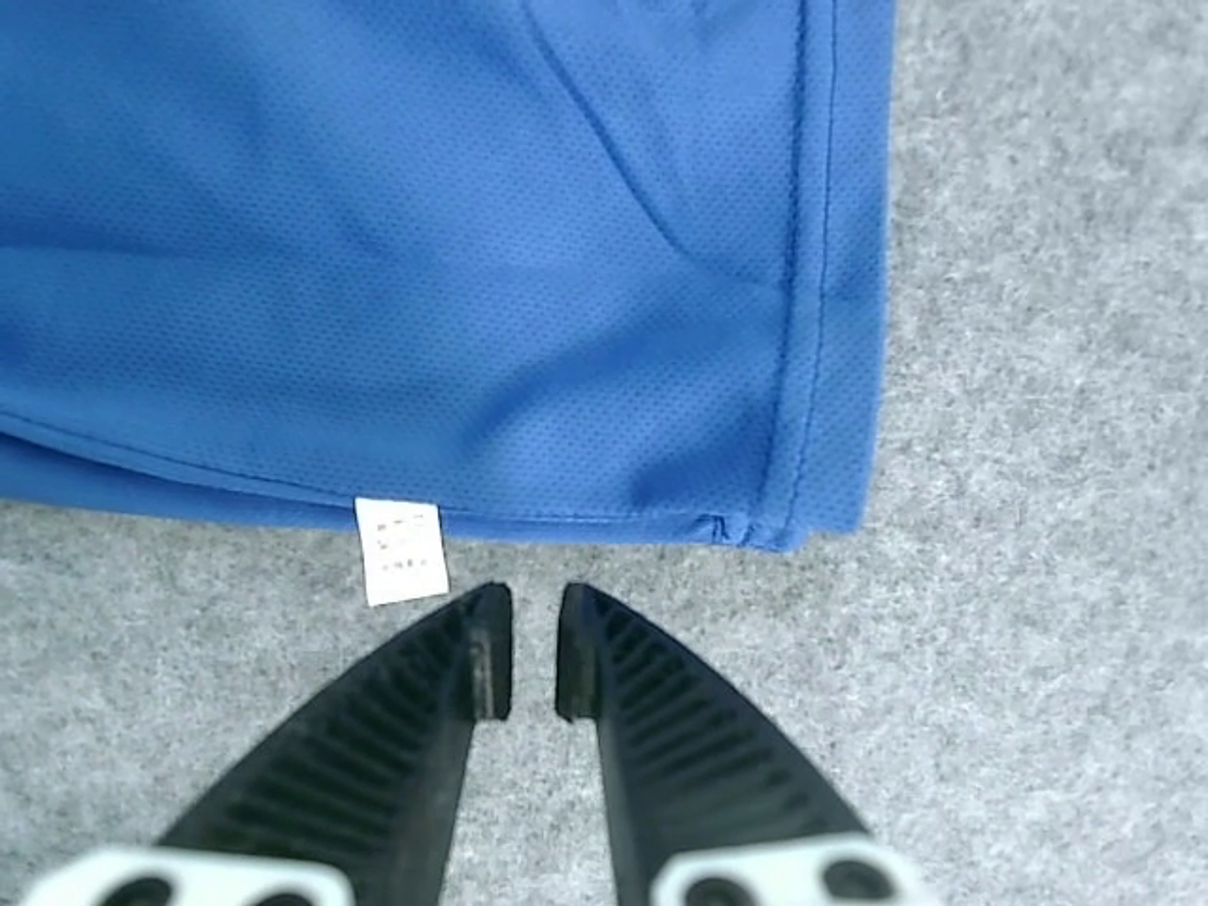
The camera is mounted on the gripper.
the small white tag physical width (mm): 15
